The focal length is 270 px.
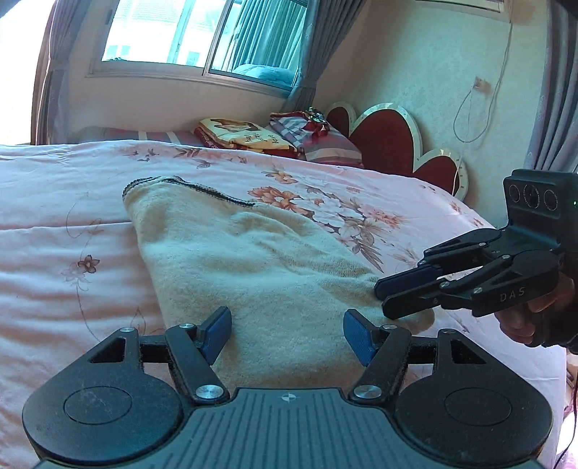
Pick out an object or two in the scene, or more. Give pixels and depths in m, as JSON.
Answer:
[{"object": "cream fleece garment", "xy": [252, 259], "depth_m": 0.226}, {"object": "pink floral bedspread", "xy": [72, 216], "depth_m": 0.246}, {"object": "heart-shaped headboard", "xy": [386, 141], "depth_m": 1.826}]

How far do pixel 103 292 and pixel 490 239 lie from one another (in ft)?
1.151

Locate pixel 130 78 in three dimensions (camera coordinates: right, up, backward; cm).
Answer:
(-107.8, 117.5, -131.7)

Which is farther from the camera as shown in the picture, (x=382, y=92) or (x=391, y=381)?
(x=382, y=92)

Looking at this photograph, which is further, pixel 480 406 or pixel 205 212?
pixel 205 212

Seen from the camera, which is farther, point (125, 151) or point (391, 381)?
point (125, 151)

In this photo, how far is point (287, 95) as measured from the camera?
207.1cm

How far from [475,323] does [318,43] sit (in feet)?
7.582

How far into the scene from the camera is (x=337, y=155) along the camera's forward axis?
66.22 inches

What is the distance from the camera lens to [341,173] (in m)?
0.745

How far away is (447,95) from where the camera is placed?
4.676 ft

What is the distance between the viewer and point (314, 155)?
1634 millimetres

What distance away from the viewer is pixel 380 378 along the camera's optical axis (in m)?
0.068

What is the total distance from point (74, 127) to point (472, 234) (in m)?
2.111

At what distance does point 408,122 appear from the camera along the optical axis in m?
1.648

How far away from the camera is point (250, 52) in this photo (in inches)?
108.09

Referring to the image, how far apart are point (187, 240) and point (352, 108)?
7.580 feet

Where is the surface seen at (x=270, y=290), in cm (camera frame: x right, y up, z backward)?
(-1.4, -2.7, -18.9)
